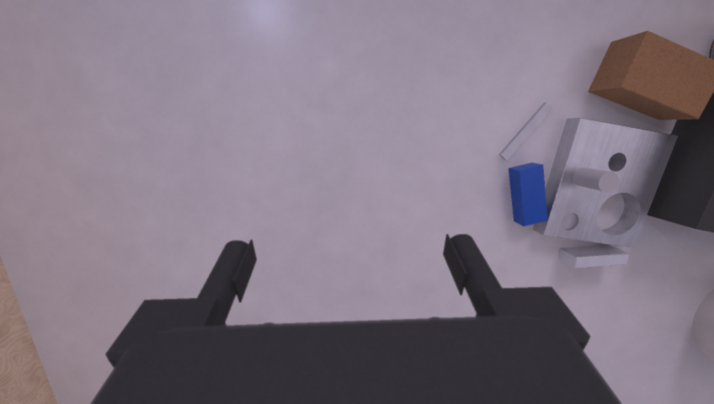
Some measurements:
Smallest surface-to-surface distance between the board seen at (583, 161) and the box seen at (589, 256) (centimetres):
0.5
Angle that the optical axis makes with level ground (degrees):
76
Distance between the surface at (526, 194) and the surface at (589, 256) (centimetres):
10.3
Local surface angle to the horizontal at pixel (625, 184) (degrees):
0
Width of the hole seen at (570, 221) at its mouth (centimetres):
1.9
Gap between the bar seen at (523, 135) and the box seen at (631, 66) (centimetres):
4.1
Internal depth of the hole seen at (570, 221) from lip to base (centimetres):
0.4
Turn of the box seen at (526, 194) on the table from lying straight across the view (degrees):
77
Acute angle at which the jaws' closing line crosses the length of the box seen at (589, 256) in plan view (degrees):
2
